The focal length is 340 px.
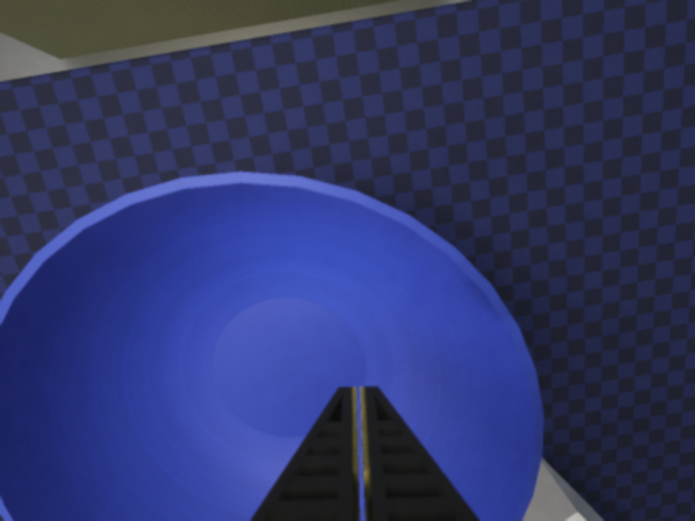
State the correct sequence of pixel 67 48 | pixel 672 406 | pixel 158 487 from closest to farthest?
pixel 158 487 → pixel 672 406 → pixel 67 48

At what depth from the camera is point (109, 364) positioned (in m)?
0.147

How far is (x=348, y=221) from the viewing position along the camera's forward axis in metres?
0.121

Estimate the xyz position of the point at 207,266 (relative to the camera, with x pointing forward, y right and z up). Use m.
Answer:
(0.148, -0.062, -0.003)

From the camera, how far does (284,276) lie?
160 mm

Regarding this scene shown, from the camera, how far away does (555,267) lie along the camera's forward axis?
167 mm

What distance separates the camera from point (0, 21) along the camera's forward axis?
667 millimetres

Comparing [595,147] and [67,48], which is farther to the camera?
[67,48]

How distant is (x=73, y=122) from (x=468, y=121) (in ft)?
0.581

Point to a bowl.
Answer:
(246, 350)

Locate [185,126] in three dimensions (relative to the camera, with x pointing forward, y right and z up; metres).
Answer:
(0.151, -0.073, 0.060)

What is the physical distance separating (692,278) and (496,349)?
131 millimetres

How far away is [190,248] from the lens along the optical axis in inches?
5.38

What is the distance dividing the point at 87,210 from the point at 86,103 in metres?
0.048

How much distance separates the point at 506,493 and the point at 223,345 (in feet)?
0.452

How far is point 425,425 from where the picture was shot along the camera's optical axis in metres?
0.162

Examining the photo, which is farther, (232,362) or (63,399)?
(232,362)

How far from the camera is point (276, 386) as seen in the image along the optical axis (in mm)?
175
